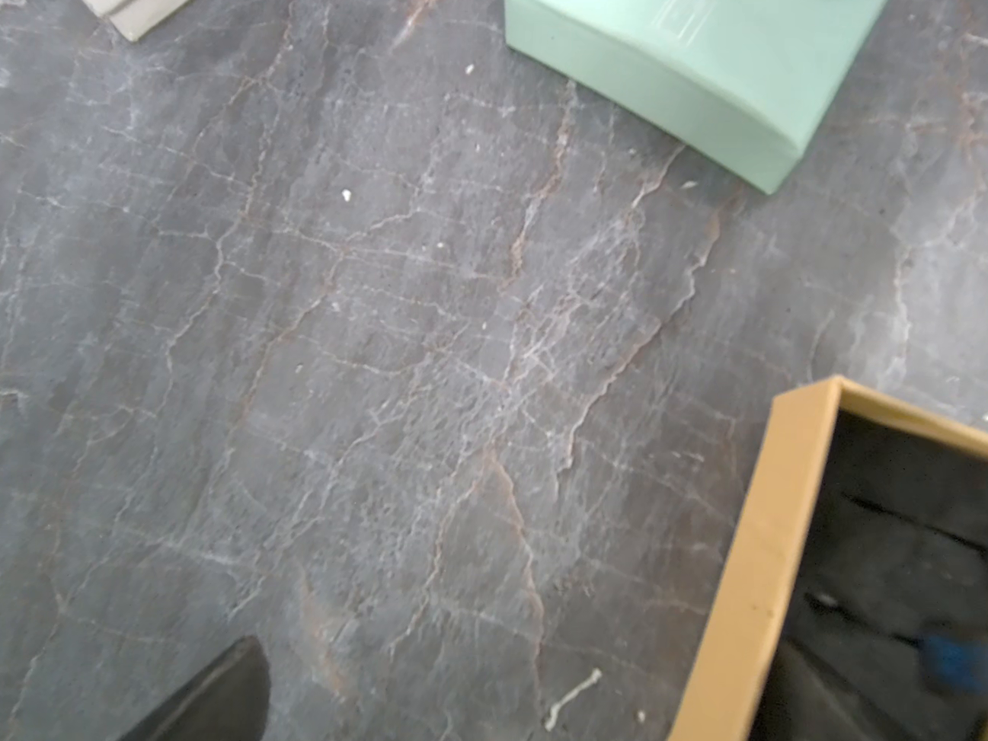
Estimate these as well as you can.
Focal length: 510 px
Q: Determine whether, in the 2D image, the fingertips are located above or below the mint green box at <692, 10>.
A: In the 2D image, the fingertips are below the mint green box at <692, 10>.
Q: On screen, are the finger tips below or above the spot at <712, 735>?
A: In the picture, the finger tips are above the spot at <712, 735>.
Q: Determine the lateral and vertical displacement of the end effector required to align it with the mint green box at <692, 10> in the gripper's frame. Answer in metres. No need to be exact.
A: Shift 0.04 metres to the right and 0.10 metres up.
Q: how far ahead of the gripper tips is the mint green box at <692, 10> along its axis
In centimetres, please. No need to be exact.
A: 8 centimetres ahead.
